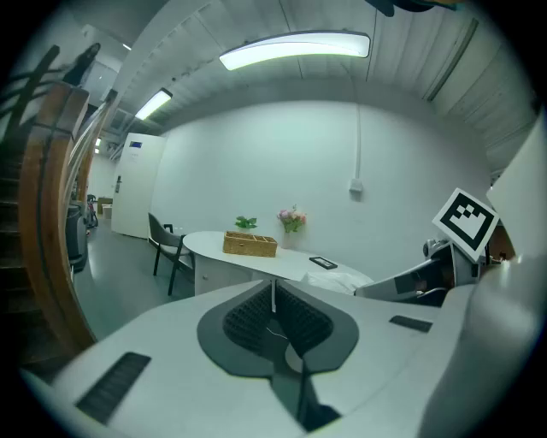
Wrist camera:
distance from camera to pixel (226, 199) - 135 cm
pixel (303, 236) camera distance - 104 cm
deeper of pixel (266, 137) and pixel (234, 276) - pixel (266, 137)
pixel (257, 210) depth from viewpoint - 120 cm
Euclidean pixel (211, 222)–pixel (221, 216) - 18 cm
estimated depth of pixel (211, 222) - 142 cm
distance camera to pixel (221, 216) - 136 cm
